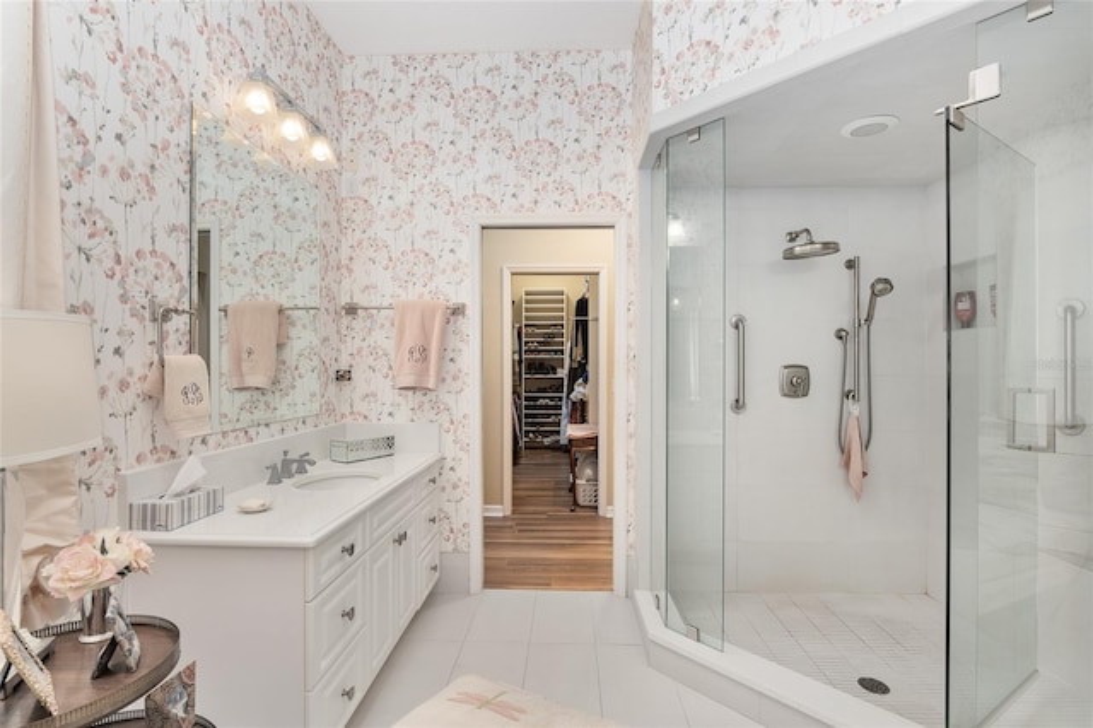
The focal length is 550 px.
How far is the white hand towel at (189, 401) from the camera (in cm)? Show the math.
Edges: (183, 354), (188, 438)
True span ≈ 27.2 cm
Span in the image = √((188 - 183)² + (438 - 354)²) = 84 px
Depth = focal length × true span / span in the image = 550 × 27.2 / 84 = 178.1 cm
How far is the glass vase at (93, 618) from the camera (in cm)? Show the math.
Edges: (96, 589), (95, 643)
True span ≈ 11.7 cm
Span in the image = √((96 - 95)² + (643 - 589)²) = 54 px
Depth = focal length × true span / span in the image = 550 × 11.7 / 54 = 119.2 cm
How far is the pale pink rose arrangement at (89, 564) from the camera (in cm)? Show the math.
Edges: (39, 584), (145, 542)
True span ≈ 22.7 cm
Span in the image = √((145 - 39)² + (584 - 542)²) = 114 px
Depth = focal length × true span / span in the image = 550 × 22.7 / 114 = 109.5 cm
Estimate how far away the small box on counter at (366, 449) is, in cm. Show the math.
Edges: (329, 452), (395, 447)
True span ≈ 33.3 cm
Span in the image = √((395 - 329)² + (452 - 447)²) = 66 px
Depth = focal length × true span / span in the image = 550 × 33.3 / 66 = 277.5 cm
